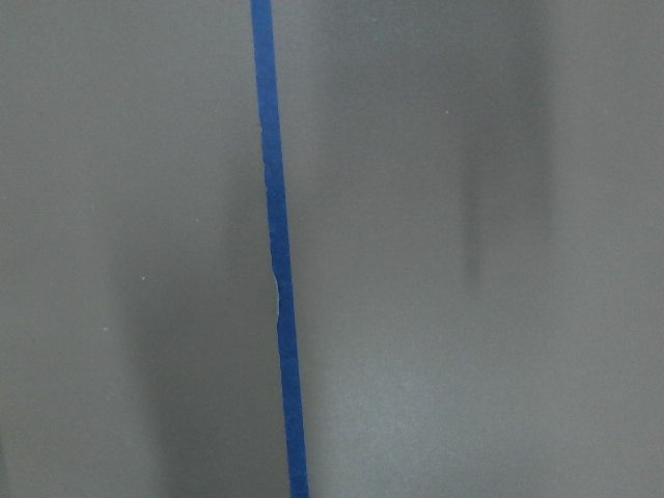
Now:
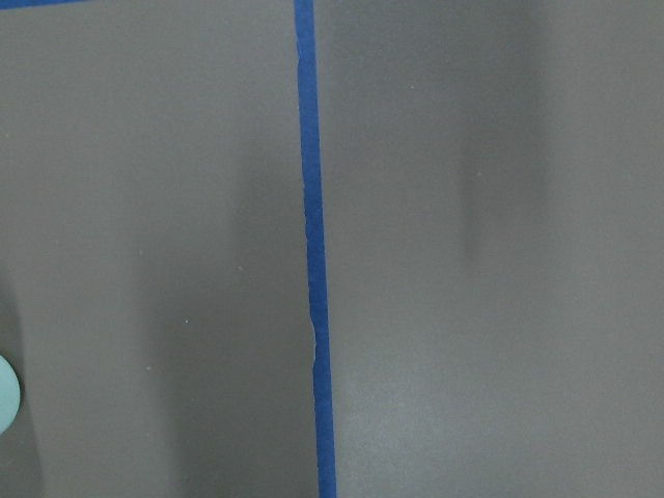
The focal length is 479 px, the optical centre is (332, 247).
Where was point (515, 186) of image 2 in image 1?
[485, 124]
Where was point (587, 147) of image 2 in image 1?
[561, 81]
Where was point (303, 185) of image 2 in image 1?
[261, 130]
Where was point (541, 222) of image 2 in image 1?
[513, 163]
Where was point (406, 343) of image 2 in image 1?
[374, 296]
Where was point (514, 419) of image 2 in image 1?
[489, 373]
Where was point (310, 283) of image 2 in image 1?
[272, 235]
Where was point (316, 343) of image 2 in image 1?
[281, 299]
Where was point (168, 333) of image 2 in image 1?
[125, 292]
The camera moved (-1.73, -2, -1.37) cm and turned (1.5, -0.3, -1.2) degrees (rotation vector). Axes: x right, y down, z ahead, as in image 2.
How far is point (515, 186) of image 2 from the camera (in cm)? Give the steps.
Match in image 1: (485, 124)
Lens distortion: small
With the camera's turn undone = (485, 124) rotated by (-1.5, 0.3, 1.2) degrees = (489, 140)
Disparity in y = 140 - 186 = -46 px
Pixels from centre = 140 - 247 = -107 px
Depth = (focal length × move down - pixels from centre × move ahead) / disparity = (479 × (-2) - (-107) × (-1.37)) / (-46) = (-958 - 146.59) / (-46) = -1104.59 / (-46) = 24.0 cm
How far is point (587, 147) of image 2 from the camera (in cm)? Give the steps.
Match in image 1: (561, 81)
Lens distortion: small
With the camera's turn undone = (561, 81) rotated by (-1.5, 0.3, 1.2) degrees = (565, 99)
Disparity in y = 99 - 147 = -48 px
Pixels from centre = 99 - 247 = -148 px
Depth = (focal length × move down - pixels from centre × move ahead) / disparity = (479 × (-2) - (-148) × (-1.37)) / (-48) = (-958 - 202.76) / (-48) = -1160.76 / (-48) = 24.2 cm
